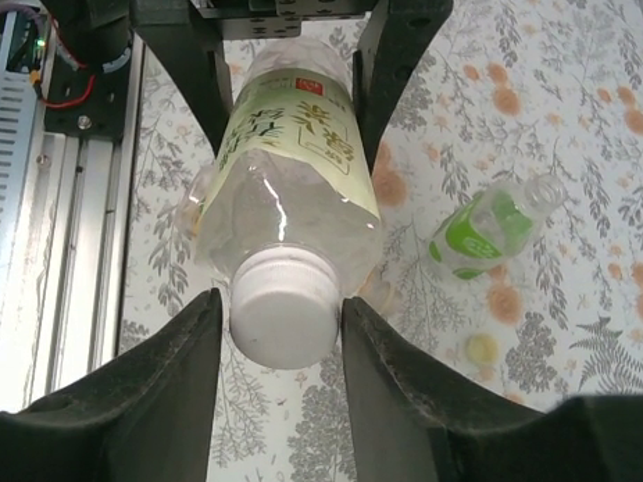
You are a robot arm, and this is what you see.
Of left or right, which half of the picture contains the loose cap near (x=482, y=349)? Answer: Right.
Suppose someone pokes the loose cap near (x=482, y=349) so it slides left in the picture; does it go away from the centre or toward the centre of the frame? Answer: Toward the centre.
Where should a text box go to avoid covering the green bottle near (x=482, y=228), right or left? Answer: Left.
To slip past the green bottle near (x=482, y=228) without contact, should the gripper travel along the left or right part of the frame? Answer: Left.
